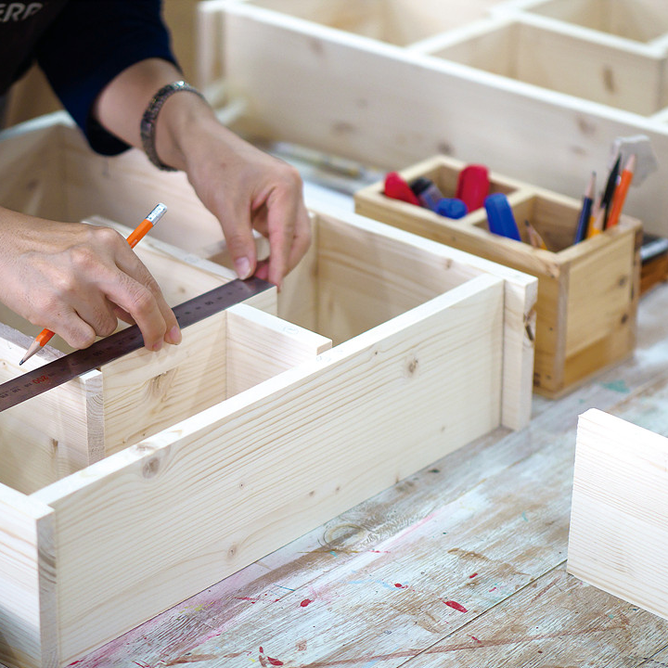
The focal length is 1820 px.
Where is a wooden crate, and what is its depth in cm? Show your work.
Pixel: (561, 270)
Endpoints: (403, 171), (633, 337)
Size in the image = sqrt((633 - 403)^2 + (337 - 171)^2) = 284 px
Real size: about 20.3 cm
Distance = focal length * real size / size in the image = 1820 * 20.3 / 284 = 130.1 cm
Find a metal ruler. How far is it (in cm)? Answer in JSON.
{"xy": [49, 376], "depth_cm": 111.7}
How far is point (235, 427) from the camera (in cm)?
107.4
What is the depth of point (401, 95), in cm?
156.4
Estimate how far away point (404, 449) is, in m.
1.196
